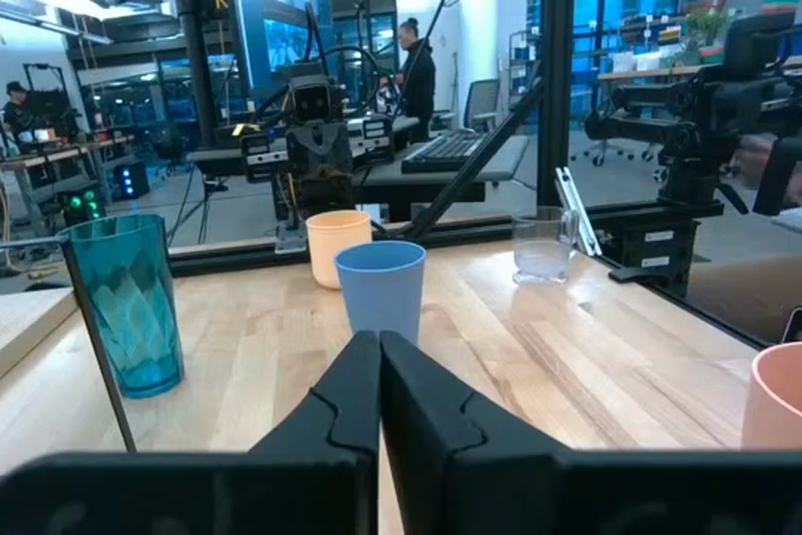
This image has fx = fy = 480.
Which edge should a side-to-side scan start from, right or left, if the tan mug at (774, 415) is meant to come ahead of the smooth blue cup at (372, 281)?
Options: right | left
=> right
Which edge should a side-to-side scan start from, left or right, if the shared teal tumbler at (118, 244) is meant to come after the tan mug?
Options: right | left
=> right
If the camera image were mistakenly flipped horizontally, would the shared teal tumbler appear to the left or right of the gripper?
Options: left | right
=> right
To touch the tan mug, would the camera have to travel farther than the shared teal tumbler is from it?
Options: no | yes
=> no
With only the camera's flash as light, would the smooth blue cup receive less flash light than the tan mug?
Options: no | yes
=> yes
